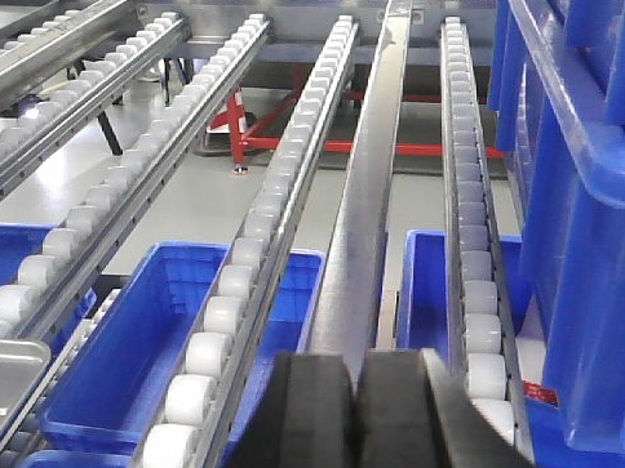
Is it the spot at pixel [611, 18] or the spot at pixel [384, 89] that's farther from the camera? Format: JSON
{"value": "spot at pixel [384, 89]"}

please estimate depth for the spot at pixel [336, 92]
I need it in inches. Format: JSON
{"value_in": 31.9}

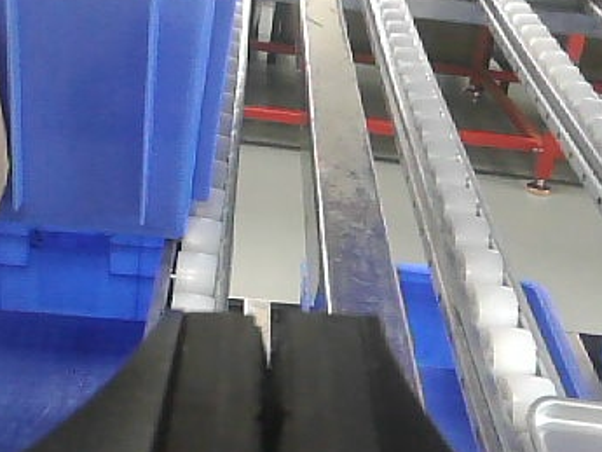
Is it the spot at pixel [545, 444] or the spot at pixel [458, 182] that's farther from the camera? Format: JSON
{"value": "spot at pixel [458, 182]"}

please estimate depth for the spot at pixel [355, 369]
I need it in inches. Format: JSON
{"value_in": 4.0}

